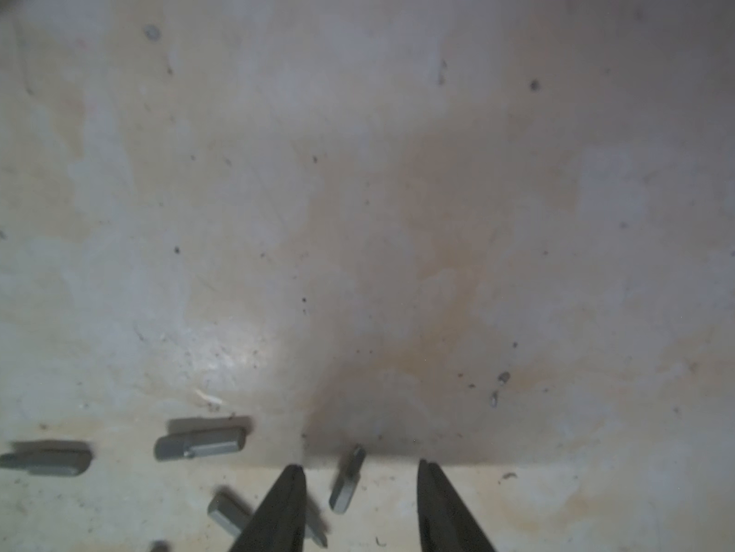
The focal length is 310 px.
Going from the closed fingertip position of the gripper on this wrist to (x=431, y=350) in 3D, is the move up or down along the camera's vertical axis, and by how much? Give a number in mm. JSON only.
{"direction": "up", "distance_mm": 35}

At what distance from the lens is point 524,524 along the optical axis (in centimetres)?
10.7

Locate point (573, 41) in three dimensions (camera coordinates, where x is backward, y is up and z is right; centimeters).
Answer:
(-6.7, 4.5, 4.3)

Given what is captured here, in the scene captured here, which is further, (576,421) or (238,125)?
(576,421)

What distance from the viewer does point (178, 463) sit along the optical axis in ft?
0.315

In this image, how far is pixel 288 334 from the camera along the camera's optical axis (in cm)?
8.4

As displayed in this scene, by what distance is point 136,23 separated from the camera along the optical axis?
0.064 m

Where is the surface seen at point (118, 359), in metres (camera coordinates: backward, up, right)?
(-0.085, -0.022, -0.070)

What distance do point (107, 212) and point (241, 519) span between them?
3.80 inches

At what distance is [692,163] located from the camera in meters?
0.075

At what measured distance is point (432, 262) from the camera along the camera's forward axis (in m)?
0.079

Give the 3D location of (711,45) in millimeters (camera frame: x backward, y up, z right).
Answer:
(-68, 45, 72)

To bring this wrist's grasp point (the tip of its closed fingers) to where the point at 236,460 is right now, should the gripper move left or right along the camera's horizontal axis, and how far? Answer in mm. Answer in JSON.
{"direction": "left", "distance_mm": 46}

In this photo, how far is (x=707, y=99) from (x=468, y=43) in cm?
5.5

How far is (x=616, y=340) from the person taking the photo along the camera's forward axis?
3.44 inches

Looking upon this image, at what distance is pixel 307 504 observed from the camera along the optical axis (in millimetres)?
102

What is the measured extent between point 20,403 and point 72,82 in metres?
0.086

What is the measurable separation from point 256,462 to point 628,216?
0.403 ft

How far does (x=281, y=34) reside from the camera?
0.065 meters

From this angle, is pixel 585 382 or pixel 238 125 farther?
pixel 585 382

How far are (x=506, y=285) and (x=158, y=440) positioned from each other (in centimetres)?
10.9

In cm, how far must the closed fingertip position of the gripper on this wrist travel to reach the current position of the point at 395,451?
0.7

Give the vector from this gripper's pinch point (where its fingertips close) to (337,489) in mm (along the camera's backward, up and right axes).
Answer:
(-6, -10, -14)

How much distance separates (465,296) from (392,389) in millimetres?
33

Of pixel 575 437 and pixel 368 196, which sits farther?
pixel 575 437
